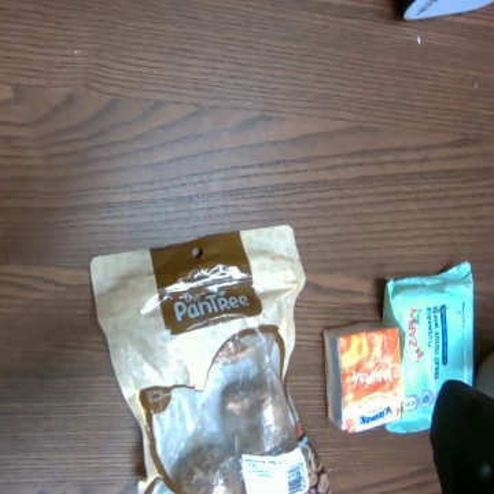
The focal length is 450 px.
<question>Give the distance from the end effector fingertips to the snack packet at pixel (x=194, y=297).</question>
<answer>214 mm</answer>
